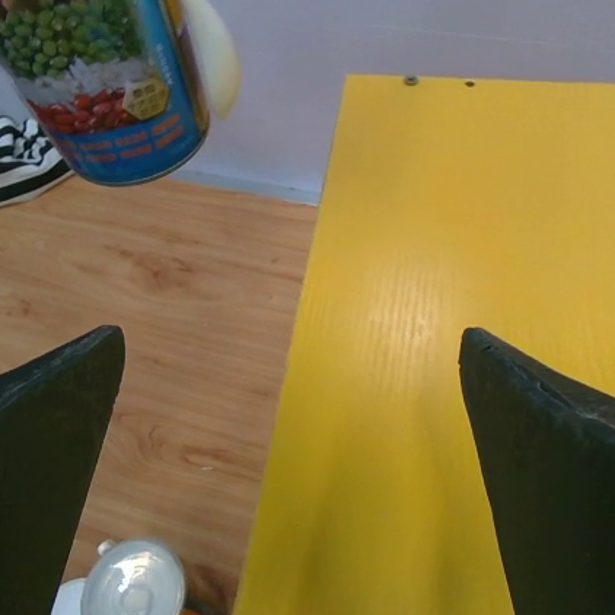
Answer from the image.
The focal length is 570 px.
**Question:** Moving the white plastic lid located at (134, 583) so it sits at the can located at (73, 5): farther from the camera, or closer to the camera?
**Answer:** closer

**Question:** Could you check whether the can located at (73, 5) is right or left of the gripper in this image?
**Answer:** left

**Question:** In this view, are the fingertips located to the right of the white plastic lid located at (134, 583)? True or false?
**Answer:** True

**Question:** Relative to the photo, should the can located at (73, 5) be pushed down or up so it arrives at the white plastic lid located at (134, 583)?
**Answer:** down

